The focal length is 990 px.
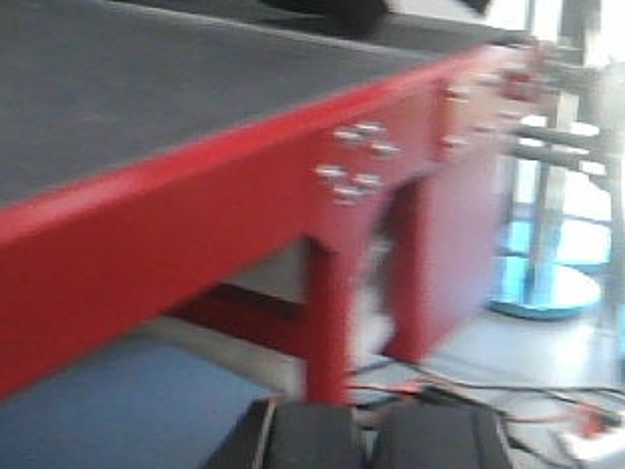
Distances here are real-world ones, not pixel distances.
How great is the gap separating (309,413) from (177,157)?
1.992 feet

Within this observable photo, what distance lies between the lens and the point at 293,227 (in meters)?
0.810

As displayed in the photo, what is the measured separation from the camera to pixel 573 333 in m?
2.258

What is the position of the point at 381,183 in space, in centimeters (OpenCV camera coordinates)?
(6.8, -5.0, 94.7)

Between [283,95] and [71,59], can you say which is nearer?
[283,95]

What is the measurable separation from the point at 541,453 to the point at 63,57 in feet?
3.677

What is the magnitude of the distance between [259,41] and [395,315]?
362mm

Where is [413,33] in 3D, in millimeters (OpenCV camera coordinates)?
(130, -257, 1257)

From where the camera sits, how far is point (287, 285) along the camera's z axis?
0.948 meters

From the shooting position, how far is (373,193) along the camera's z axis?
0.928m

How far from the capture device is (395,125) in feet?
3.106

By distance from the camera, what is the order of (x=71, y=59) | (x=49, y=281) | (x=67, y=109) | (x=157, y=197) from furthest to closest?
(x=71, y=59) > (x=67, y=109) > (x=157, y=197) > (x=49, y=281)

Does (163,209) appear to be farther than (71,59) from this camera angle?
No

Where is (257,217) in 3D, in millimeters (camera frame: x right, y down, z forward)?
(-42, -14, 765)

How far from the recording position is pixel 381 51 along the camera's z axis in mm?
1123

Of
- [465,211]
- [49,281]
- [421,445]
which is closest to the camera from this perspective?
[421,445]

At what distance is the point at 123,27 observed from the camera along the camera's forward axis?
1.203 metres

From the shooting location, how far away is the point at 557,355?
2164 mm

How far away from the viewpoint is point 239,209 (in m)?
0.744

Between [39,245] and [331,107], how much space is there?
1.182ft

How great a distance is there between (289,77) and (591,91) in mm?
623

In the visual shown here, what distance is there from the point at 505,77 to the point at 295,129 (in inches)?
18.50

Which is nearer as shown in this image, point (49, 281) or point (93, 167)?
point (49, 281)
